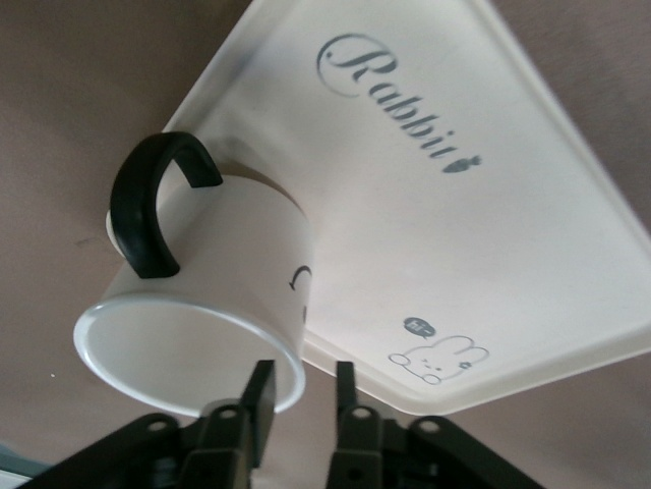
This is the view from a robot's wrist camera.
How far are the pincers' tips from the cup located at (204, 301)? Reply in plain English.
Measured from the fingertips, the cup located at (204, 301) is 6.4 centimeters away.
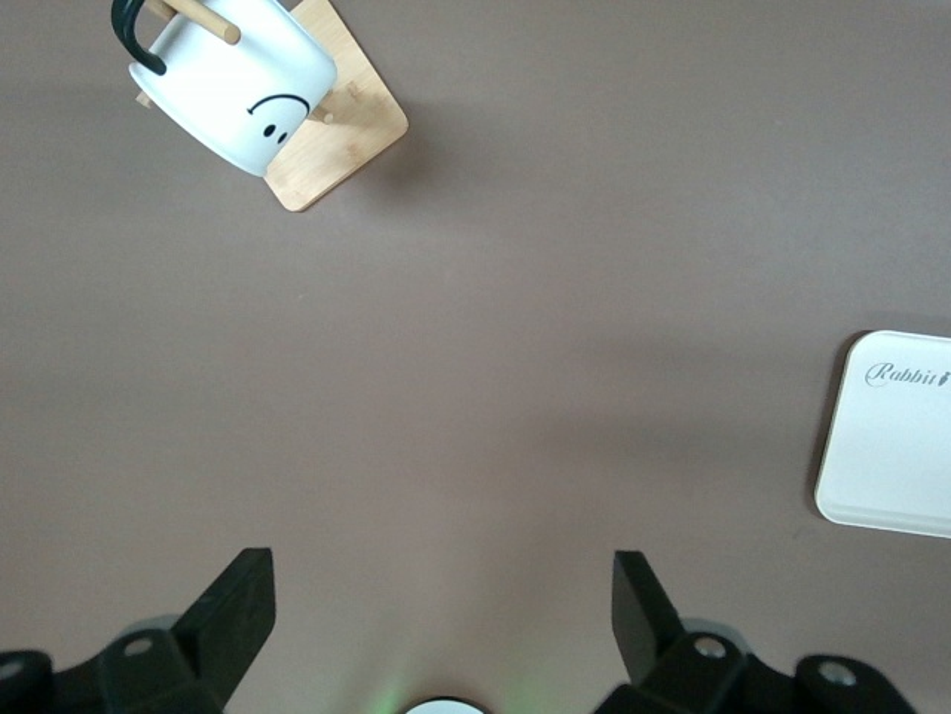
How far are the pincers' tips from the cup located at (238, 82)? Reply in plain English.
Measured from the fingertips, the cup located at (238, 82) is 29.7 centimeters away.
